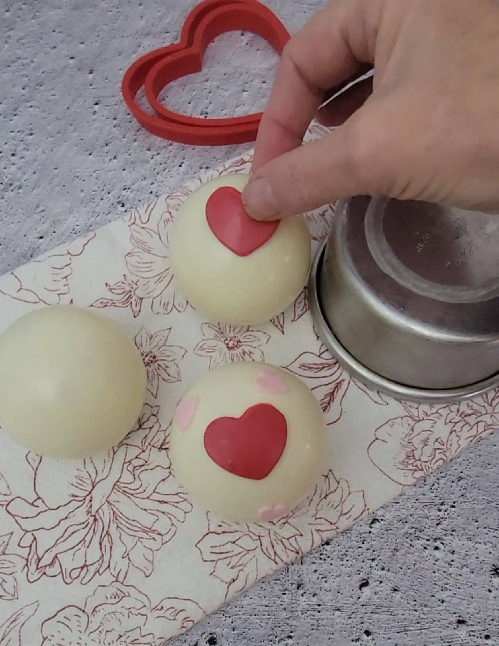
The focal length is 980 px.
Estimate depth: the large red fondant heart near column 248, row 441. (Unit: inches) Roughly 14.8in from the viewpoint.
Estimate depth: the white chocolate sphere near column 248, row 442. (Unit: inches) Roughly 14.8in from the viewpoint.
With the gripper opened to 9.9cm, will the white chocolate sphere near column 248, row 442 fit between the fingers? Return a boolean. True
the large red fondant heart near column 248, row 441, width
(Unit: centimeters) About 3.2cm, judging by the image.
